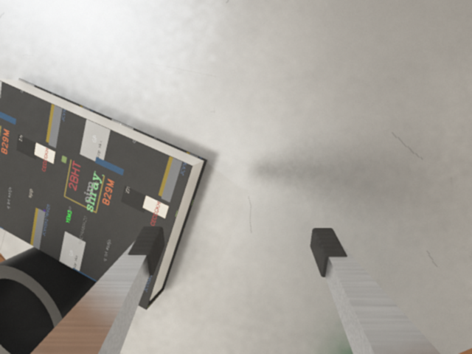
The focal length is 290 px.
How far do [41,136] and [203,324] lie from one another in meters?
0.195

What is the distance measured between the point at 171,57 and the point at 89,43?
0.069 m

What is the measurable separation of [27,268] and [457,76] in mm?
316

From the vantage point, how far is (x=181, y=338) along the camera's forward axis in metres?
0.249

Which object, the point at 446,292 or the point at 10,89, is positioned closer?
the point at 446,292

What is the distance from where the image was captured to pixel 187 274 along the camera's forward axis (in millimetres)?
234

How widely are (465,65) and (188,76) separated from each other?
16.4 cm

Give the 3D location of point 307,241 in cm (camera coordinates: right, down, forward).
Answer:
(5.0, 4.6, 20.0)

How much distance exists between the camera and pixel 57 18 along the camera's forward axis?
0.218 metres

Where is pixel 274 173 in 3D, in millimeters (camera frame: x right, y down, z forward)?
(26, -2, 197)

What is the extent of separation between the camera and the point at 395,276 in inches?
7.43

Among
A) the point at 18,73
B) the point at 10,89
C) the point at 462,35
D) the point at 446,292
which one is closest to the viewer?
the point at 462,35

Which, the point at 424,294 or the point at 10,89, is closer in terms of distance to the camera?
the point at 424,294

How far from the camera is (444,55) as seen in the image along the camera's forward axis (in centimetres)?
15.7

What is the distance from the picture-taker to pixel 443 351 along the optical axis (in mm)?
190

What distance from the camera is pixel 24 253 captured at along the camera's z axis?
240 millimetres

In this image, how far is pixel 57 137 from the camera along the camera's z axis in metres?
0.208
